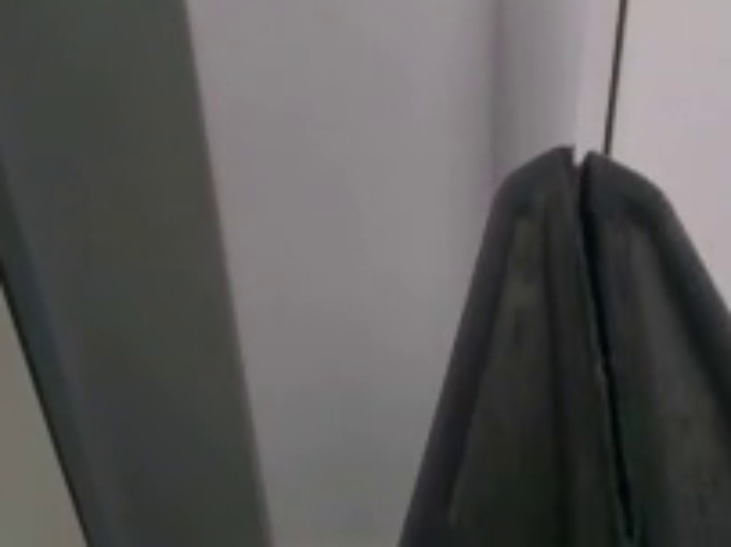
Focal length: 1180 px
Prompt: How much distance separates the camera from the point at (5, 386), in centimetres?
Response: 35.9

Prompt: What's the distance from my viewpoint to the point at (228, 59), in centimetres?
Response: 55.8

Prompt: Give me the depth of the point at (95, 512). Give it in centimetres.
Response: 40.6

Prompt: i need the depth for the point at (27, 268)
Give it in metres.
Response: 0.323

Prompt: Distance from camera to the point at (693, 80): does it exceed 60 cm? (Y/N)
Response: N

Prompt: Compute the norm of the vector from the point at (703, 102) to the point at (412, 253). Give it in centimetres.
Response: 37.4

